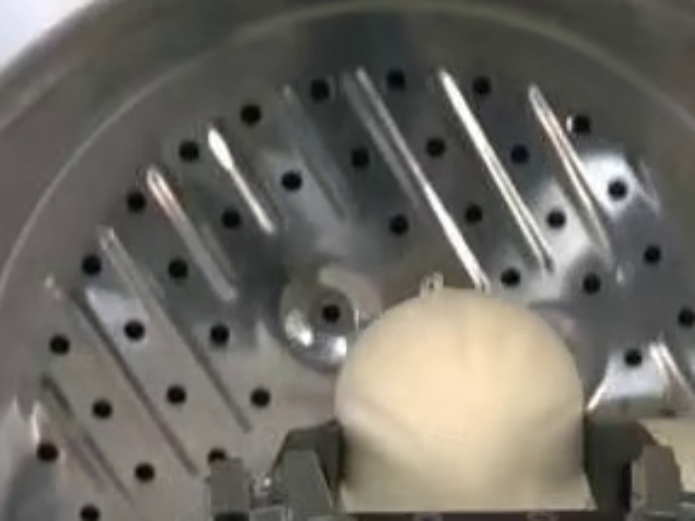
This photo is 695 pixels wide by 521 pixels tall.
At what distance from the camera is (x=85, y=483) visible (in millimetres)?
272

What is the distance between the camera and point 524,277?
260 millimetres

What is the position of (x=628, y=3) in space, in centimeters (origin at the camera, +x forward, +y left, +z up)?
(19.3, -7.0, 6.4)

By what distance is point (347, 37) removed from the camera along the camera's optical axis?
0.251 meters

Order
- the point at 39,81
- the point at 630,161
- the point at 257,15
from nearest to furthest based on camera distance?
the point at 39,81 → the point at 257,15 → the point at 630,161

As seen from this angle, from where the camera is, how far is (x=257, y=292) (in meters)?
0.262

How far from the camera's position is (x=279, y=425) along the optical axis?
0.268 metres

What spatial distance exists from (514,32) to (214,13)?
0.314ft

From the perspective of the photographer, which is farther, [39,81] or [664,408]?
[664,408]

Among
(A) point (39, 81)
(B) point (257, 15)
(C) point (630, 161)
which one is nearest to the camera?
(A) point (39, 81)

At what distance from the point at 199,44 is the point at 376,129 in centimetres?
5.9

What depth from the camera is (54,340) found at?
26.8cm

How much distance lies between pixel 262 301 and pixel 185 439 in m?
0.053

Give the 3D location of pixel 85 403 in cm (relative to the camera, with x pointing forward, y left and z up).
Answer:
(26.9, 8.4, -4.6)

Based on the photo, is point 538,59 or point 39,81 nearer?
point 39,81

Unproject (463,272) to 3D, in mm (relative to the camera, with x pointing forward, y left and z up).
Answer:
(259, -38, -4)

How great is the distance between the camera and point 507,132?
0.837 ft

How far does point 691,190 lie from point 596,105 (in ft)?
0.143

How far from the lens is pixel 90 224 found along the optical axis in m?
0.260

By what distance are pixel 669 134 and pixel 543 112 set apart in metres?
0.043

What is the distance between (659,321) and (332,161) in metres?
0.122

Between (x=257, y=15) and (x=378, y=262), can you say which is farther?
(x=378, y=262)

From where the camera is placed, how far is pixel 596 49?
0.246 metres
